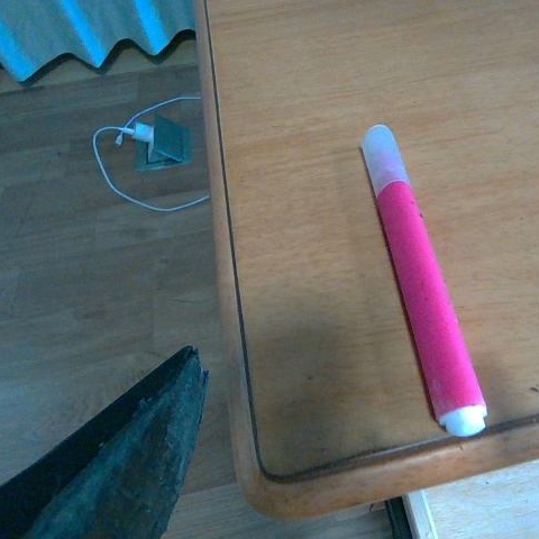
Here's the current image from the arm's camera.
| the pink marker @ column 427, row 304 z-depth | 15 cm |
